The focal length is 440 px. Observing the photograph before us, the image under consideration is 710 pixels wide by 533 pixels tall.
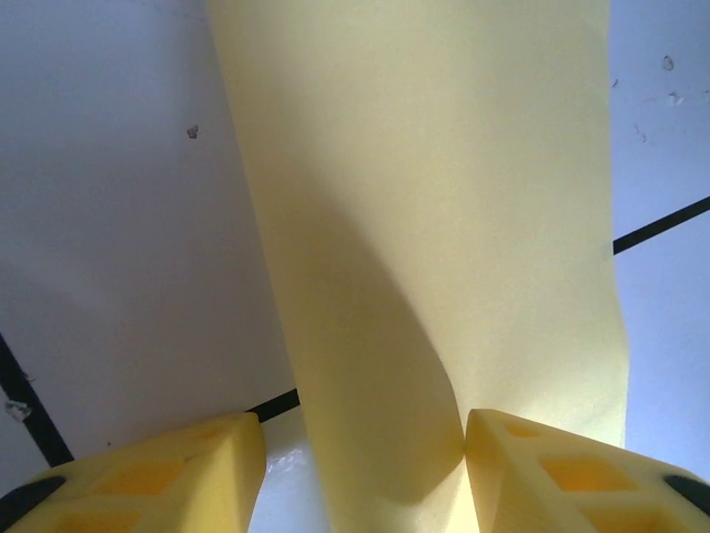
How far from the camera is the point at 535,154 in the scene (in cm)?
10.4

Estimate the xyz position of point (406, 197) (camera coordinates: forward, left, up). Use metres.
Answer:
(0.095, -0.012, 0.015)

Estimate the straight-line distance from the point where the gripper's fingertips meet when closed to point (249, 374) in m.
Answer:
0.03

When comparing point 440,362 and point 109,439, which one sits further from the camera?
point 440,362

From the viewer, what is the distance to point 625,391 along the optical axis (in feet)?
0.42

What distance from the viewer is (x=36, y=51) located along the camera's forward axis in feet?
0.23

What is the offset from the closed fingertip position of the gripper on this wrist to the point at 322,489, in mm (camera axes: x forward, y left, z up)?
(6, 8, -16)

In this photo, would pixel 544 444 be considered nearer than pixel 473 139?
Yes

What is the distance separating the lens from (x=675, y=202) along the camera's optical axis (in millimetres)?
121

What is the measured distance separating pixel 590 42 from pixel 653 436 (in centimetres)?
11.7

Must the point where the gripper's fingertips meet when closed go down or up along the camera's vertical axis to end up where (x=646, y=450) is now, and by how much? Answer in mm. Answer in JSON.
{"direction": "down", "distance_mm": 22}

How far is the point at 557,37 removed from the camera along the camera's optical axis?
0.10 metres

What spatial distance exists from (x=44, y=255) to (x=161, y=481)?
4.3 cm

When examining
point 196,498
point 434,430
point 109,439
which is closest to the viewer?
point 196,498

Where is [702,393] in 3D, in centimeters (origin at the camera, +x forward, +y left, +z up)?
(14.0, -11.2, -4.0)

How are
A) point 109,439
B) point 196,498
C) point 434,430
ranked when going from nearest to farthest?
point 196,498, point 109,439, point 434,430

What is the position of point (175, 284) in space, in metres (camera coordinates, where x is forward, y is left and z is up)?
(0.082, 0.033, -0.003)

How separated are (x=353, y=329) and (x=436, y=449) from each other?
3.7 centimetres

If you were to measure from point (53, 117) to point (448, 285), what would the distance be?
0.272ft

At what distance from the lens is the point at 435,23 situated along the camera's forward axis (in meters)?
0.09

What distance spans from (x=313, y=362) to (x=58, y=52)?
0.235ft

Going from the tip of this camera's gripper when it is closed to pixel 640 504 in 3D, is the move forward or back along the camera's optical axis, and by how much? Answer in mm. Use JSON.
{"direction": "back", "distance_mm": 35}

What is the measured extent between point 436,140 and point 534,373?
66mm

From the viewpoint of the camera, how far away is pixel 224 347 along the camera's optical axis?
8.7cm

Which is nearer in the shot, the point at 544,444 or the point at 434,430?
the point at 544,444

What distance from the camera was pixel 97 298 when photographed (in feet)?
0.26

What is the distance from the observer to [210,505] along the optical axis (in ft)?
0.22
